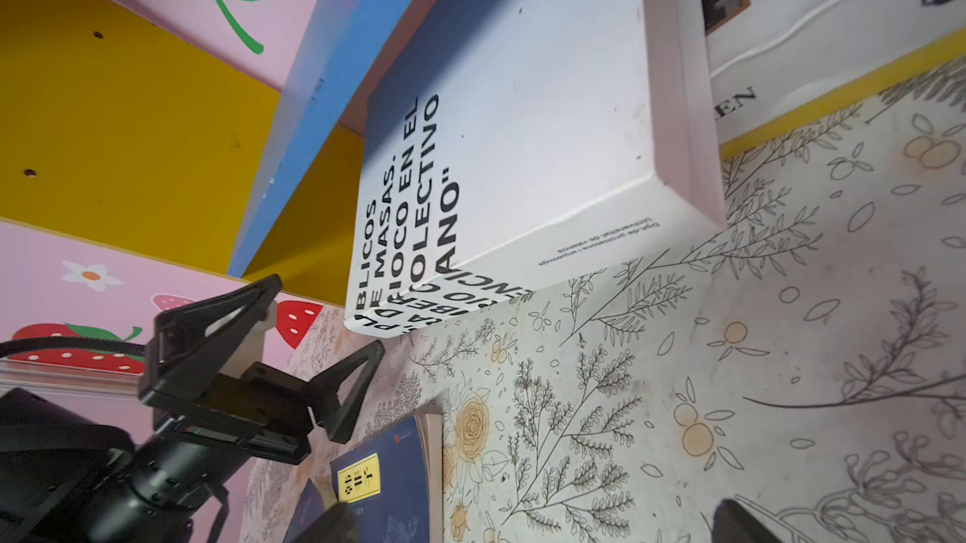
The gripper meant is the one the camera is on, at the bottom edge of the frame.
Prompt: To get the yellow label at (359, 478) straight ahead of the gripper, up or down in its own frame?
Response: down

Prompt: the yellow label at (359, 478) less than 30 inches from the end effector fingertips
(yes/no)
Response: yes

